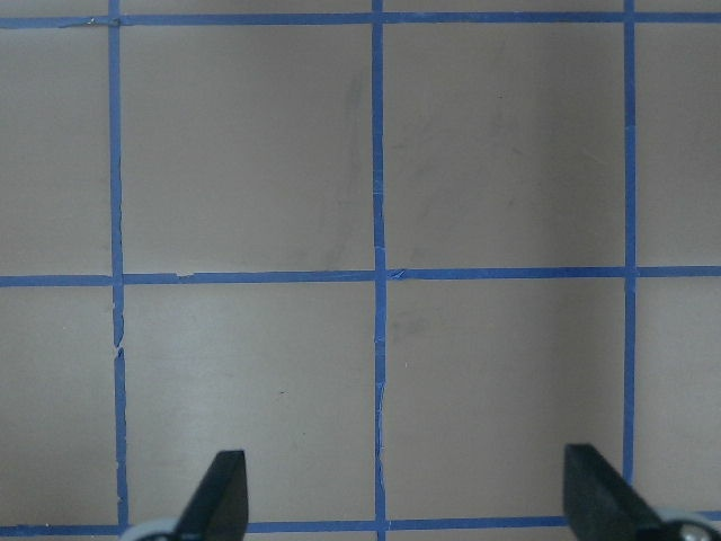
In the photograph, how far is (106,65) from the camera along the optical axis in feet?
1.572

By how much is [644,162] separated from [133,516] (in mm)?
589

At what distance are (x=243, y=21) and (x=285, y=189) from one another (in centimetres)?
15.8

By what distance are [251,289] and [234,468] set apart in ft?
1.195

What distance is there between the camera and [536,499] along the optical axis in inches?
19.78

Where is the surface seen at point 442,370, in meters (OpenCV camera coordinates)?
(0.076, 0.093, 0.497)

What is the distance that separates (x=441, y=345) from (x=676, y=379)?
0.230 meters

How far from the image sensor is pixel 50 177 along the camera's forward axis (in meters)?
0.482

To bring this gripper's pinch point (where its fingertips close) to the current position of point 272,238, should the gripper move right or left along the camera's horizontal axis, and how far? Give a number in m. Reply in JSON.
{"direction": "left", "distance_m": 0.096}

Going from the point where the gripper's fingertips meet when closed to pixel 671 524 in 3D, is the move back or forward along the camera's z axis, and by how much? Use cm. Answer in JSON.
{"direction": "back", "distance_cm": 5.6}

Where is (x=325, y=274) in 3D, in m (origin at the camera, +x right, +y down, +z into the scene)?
(-0.035, 0.002, 0.492)

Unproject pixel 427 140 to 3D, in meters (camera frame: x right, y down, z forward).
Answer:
(0.061, -0.124, 0.489)

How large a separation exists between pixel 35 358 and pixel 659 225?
0.601 metres

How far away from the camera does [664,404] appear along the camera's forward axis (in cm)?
50.2

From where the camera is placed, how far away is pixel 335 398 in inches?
19.51

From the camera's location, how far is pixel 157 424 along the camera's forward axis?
492 millimetres

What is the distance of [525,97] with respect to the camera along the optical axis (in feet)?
1.605

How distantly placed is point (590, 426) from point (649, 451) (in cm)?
6.3

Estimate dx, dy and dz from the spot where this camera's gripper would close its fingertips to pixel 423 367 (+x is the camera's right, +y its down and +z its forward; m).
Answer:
(0.046, 0.033, 0.336)

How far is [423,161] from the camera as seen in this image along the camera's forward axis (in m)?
0.490

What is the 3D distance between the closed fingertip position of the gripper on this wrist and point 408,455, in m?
0.359

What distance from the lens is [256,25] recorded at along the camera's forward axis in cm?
48.1
